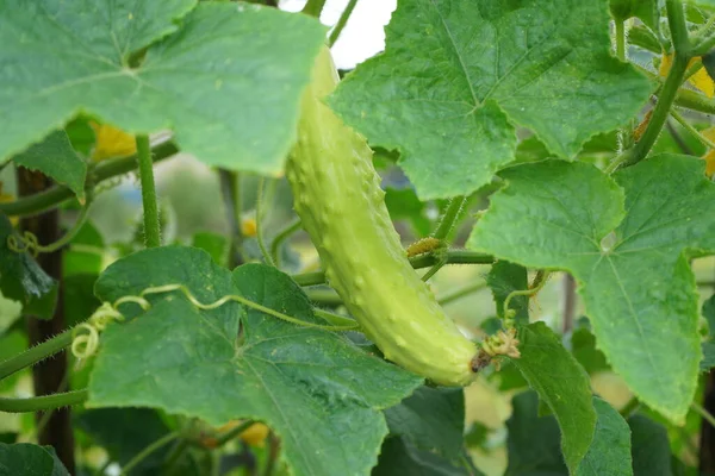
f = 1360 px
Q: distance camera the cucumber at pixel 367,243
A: 74.5 cm
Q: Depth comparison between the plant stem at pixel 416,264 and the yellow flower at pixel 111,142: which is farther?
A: The yellow flower
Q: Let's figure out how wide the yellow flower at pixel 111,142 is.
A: 2.9 cm
